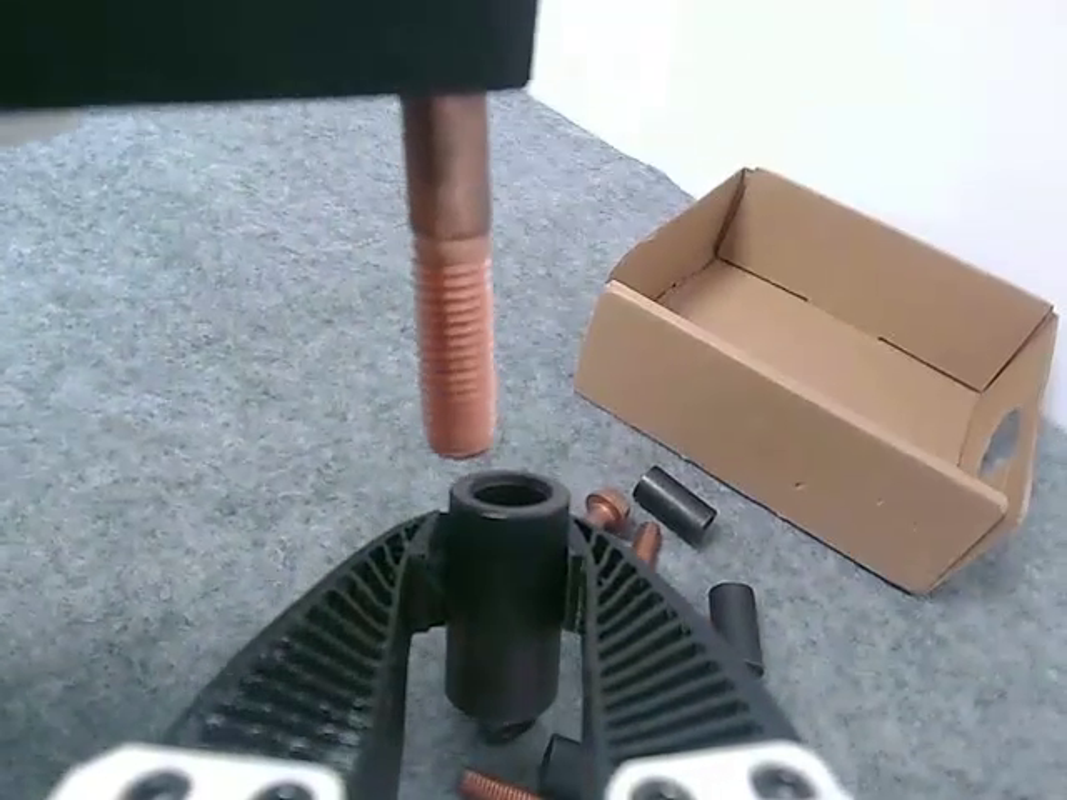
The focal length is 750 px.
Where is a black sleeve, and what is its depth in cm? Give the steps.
Location: (504, 602)
Opposite edges: (441, 605), (568, 603)
Size in the image = sqrt((568 - 441)**2 + (605 - 603)**2) = 127 px
Actual size ~ 2.1 cm
Depth = focal length * actual size / size in the image = 750 * 2.1 / 127 = 12.4 cm
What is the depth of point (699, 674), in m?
0.091
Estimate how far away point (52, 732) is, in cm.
22.6
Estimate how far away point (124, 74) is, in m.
0.090
